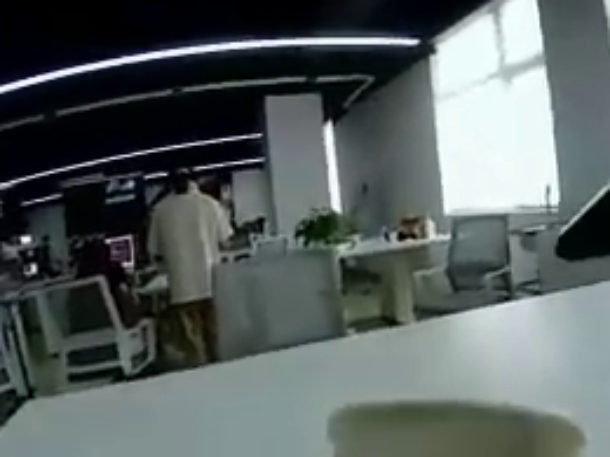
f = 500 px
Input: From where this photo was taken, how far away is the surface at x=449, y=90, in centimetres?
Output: 443.9 centimetres.
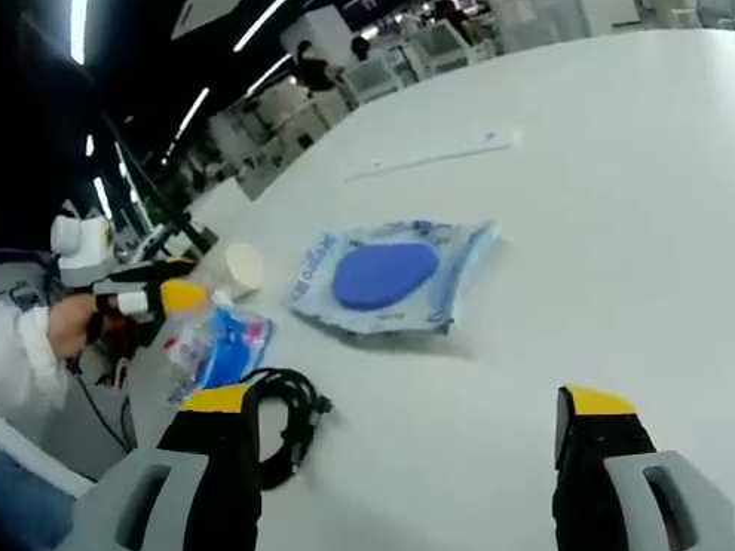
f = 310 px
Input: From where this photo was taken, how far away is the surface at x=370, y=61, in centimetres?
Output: 253.9 centimetres.
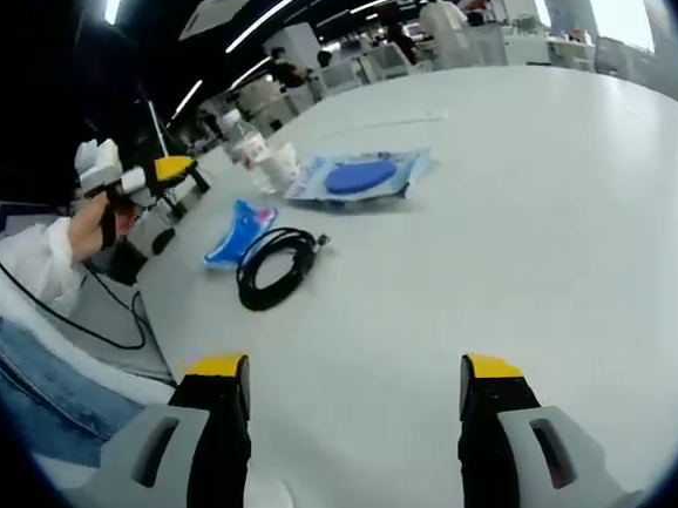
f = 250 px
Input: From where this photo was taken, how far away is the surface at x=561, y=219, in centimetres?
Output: 15.8 centimetres.
